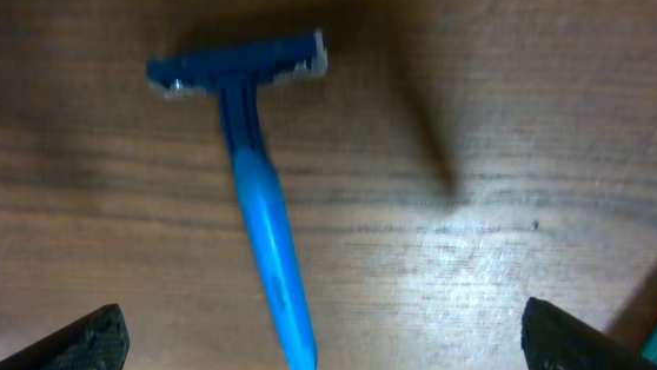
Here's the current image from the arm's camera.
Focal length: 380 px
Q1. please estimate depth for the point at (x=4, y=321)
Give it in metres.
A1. About 0.137 metres.

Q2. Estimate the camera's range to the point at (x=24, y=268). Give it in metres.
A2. About 0.127 metres.

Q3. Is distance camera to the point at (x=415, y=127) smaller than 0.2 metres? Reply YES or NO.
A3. YES.

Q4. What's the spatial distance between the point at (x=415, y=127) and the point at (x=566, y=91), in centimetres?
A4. About 4.1 centimetres.

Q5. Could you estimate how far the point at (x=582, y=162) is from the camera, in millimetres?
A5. About 113 millimetres.

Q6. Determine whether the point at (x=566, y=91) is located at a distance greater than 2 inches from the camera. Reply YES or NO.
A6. YES.

